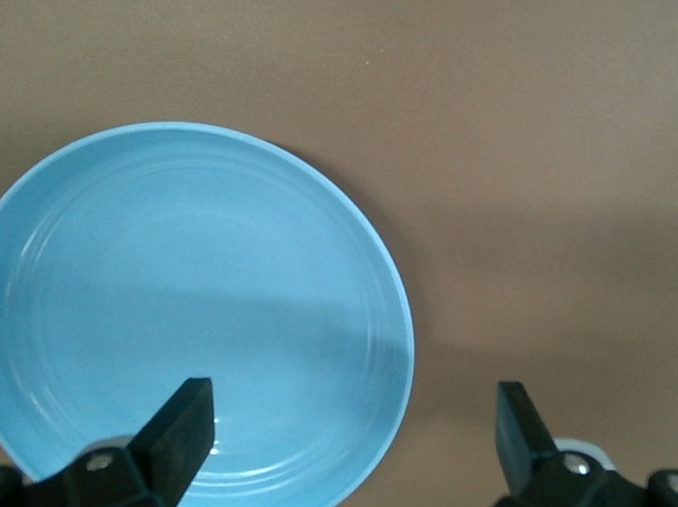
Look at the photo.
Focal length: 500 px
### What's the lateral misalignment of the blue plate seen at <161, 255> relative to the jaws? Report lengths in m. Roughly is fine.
About 0.10 m to the left.

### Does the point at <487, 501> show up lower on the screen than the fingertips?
Yes.

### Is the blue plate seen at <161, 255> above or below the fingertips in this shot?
The blue plate seen at <161, 255> appears above the fingertips in the shot.

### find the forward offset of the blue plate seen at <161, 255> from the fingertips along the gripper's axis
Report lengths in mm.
Approximately 72 mm.

